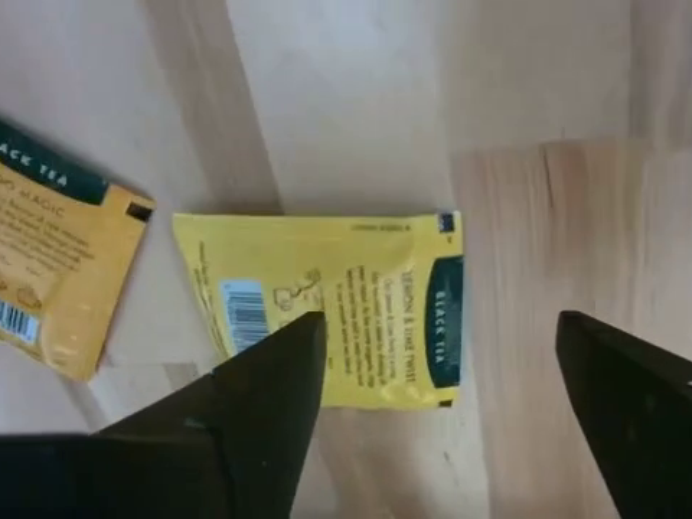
- left/right shift for the yellow packet at column 368, row 268: left by 21mm
- tool tip to the yellow packet at column 368, row 268 along axis: 18mm
- gripper line to the yellow packet at column 368, row 268, vertical (wrist cam): up by 10mm
